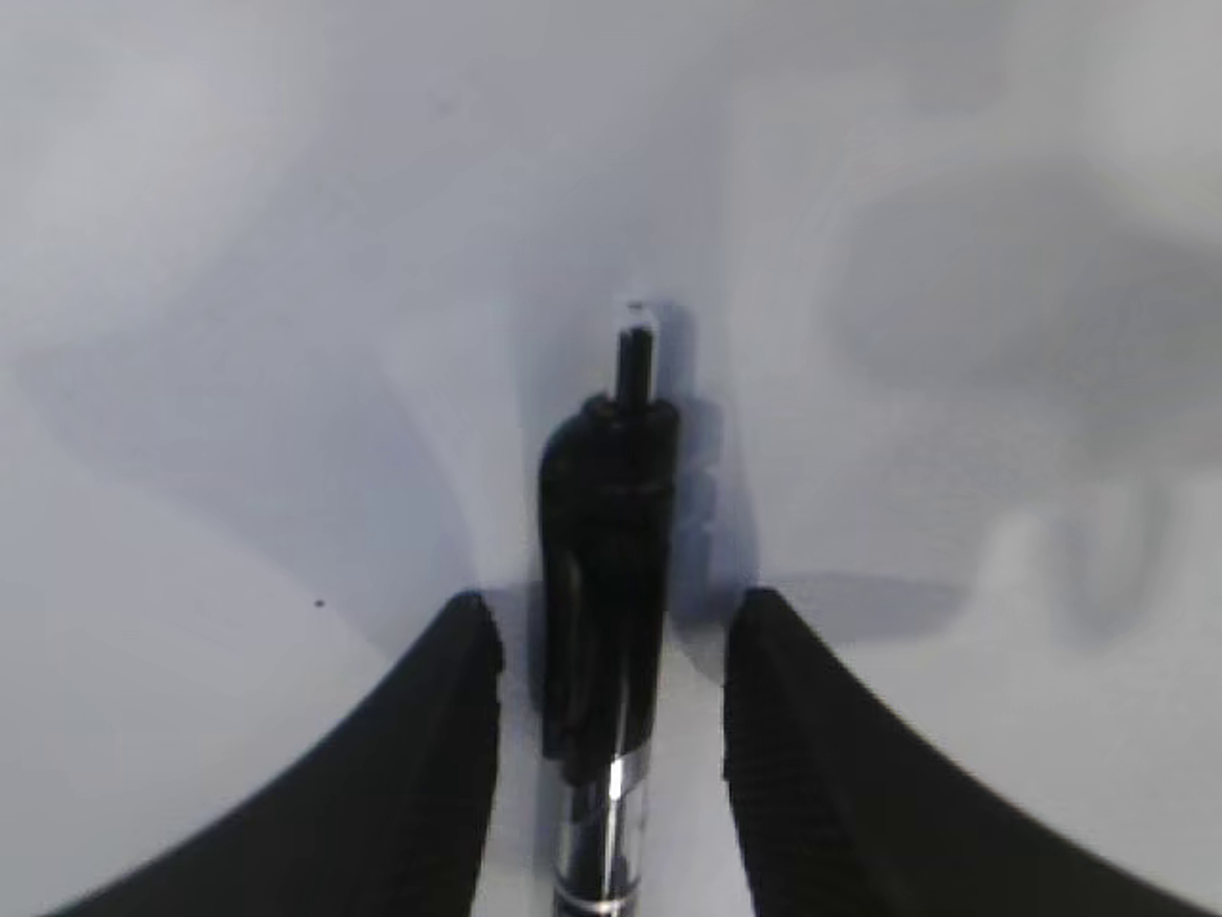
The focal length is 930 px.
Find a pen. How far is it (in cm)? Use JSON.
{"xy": [608, 463], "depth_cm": 10.3}
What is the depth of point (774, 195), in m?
0.104
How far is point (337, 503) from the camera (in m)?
0.111
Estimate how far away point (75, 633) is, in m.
0.114
